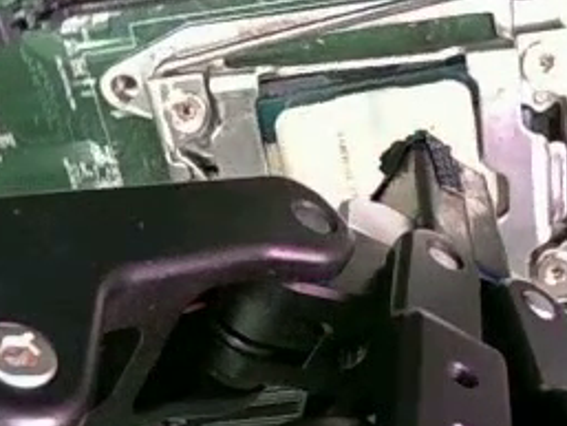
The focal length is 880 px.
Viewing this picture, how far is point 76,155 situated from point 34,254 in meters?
0.10

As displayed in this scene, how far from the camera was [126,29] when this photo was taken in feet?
0.57

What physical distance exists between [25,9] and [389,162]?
72 millimetres

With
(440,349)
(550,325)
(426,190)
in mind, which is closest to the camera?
(440,349)

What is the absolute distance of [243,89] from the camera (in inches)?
6.76

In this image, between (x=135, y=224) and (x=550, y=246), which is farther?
(x=550, y=246)

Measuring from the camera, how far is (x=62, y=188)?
0.634 ft

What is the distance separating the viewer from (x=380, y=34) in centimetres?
16.8

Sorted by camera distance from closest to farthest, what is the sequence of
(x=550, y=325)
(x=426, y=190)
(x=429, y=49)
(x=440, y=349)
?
1. (x=440, y=349)
2. (x=550, y=325)
3. (x=426, y=190)
4. (x=429, y=49)

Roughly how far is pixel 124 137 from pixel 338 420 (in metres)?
0.11

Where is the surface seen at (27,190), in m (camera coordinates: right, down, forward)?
(-0.054, -0.005, 0.194)

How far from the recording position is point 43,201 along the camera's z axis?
9.5 centimetres

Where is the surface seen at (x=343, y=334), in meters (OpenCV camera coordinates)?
(0.008, 0.016, 0.116)

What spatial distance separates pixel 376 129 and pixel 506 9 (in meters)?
0.03

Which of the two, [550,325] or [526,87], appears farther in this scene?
[526,87]

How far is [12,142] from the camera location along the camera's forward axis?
0.19 m

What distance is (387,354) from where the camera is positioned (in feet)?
0.32

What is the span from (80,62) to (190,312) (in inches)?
3.27

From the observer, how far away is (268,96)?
173 millimetres

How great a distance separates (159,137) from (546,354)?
101 millimetres

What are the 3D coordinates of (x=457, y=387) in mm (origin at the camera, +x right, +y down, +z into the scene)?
(18, 18, 90)

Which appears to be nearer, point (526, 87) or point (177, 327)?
point (177, 327)

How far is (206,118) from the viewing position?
0.578 ft
